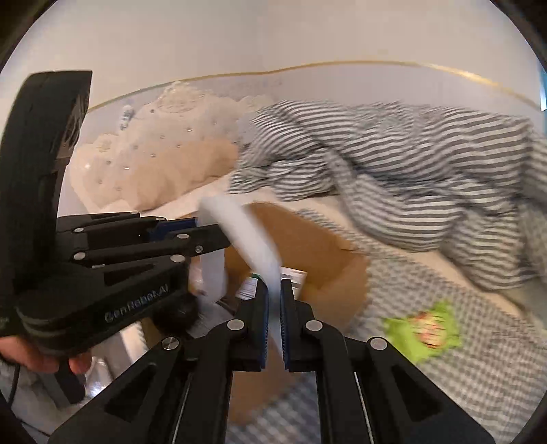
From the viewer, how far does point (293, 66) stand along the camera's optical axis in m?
1.27

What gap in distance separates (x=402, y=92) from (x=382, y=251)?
106.1 cm

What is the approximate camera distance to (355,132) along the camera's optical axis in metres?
0.49

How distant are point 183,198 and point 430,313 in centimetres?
92.9

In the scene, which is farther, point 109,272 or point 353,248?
point 353,248

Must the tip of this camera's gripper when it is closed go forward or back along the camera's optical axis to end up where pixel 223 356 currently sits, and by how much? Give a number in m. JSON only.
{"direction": "back", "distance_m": 0.069}

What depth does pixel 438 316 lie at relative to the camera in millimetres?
261

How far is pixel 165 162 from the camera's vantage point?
0.92m

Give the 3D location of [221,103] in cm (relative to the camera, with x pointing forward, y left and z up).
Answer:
(126.4, 36.9, 88.6)

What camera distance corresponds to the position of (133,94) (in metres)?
0.89

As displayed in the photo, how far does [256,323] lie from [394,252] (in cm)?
46.3

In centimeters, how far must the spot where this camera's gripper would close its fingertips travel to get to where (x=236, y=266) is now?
31.9

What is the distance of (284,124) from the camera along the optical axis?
66.9 cm

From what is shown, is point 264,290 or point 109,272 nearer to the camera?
point 109,272

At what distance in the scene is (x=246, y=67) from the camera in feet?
4.40

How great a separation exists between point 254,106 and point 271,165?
1026mm

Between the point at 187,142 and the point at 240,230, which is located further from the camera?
the point at 187,142

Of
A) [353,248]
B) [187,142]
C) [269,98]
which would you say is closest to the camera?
[353,248]

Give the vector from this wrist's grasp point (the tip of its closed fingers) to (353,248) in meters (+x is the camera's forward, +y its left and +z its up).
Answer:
(0.143, -0.108, 0.010)

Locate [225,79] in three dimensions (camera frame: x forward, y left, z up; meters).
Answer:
(1.252, 0.362, 1.115)

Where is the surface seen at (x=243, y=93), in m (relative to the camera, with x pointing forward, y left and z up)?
(1.379, 0.234, 1.054)

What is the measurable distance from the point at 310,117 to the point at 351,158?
19.2cm

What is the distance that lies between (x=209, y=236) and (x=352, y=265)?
176 mm

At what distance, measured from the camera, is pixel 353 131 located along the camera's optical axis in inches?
19.37

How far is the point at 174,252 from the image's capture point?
10.8 centimetres

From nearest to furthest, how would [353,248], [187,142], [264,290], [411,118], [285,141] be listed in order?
[264,290] → [353,248] → [411,118] → [285,141] → [187,142]

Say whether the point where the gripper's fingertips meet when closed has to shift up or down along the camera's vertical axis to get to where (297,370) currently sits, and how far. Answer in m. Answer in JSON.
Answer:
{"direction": "down", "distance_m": 0.018}
